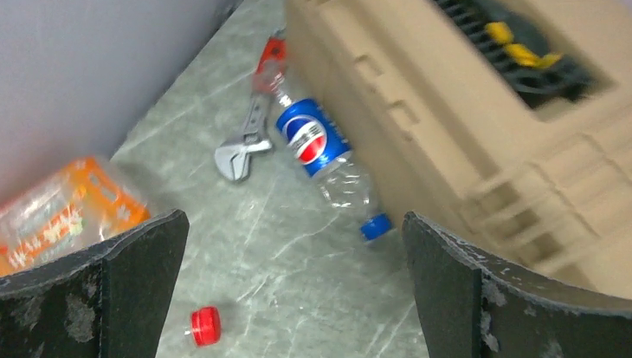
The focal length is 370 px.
Prompt: Depth estimate for the spot at (266, 350), please. (Unit: cm) Answer in JSON.
Response: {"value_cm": 36.2}

Prompt: I want to know how far the spot at (99, 322) is from the camera. (Unit: cm) Answer in JSON.
Response: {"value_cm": 8.7}

Prompt: Checking: how far is the spot at (318, 294) from my camera right now (cm)? Answer in JSON.
Response: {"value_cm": 39.1}

Prompt: the spot at (581, 205) further from lens than the spot at (78, 16)
Answer in JSON.
Response: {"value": false}

Prompt: The spot at (55, 75) further away than the spot at (119, 257)? Answer in JSON.
Response: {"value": true}

